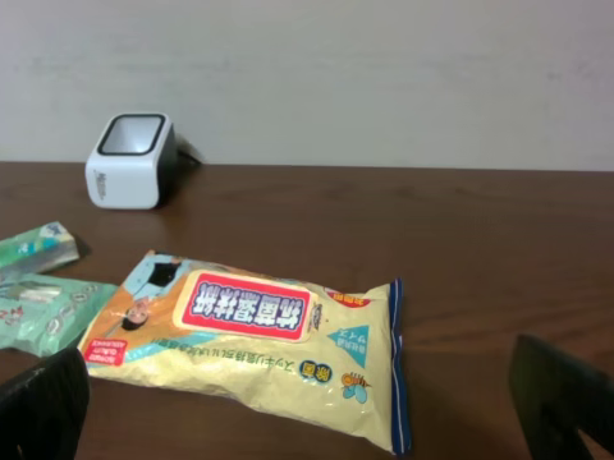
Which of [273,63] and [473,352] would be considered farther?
[273,63]

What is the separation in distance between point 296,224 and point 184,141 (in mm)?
247

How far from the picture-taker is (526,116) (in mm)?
561

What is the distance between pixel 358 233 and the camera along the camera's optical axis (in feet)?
1.489

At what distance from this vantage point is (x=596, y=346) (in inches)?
12.64

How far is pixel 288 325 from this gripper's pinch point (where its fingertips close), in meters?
0.178

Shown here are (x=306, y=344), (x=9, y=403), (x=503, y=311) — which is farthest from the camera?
(x=503, y=311)

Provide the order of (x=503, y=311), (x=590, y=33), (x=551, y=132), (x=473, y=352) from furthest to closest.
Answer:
(x=551, y=132) > (x=590, y=33) > (x=503, y=311) > (x=473, y=352)

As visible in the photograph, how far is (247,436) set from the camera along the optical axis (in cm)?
25.4

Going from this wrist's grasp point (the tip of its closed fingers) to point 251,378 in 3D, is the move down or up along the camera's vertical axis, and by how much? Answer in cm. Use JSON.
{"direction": "down", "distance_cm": 5.4}

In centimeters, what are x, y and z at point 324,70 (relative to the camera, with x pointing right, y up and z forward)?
(2.2, 20.8, 54.2)

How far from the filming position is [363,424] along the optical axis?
234mm

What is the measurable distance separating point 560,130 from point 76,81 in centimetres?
66.8

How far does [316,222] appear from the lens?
0.472 m

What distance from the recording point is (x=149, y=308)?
28.1cm

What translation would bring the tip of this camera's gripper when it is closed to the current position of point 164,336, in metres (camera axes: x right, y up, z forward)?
(-0.088, -0.035, 0.170)

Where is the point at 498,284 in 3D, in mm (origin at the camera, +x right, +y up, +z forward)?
(172, -49, 382)

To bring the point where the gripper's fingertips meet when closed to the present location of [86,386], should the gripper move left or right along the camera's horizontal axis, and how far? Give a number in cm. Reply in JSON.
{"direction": "left", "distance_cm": 4.7}

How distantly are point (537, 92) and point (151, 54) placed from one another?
50.8 centimetres

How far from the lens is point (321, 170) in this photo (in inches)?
23.45

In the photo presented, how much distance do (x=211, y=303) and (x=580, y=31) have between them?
536 mm

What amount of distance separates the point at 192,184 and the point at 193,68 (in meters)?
0.156

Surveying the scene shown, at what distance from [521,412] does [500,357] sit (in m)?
0.242

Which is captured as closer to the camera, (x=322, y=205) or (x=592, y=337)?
(x=592, y=337)

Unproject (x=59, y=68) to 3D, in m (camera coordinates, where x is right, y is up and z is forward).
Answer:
(-0.343, 0.225, 0.554)

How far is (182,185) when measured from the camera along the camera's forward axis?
554mm

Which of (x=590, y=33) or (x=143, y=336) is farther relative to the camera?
(x=590, y=33)
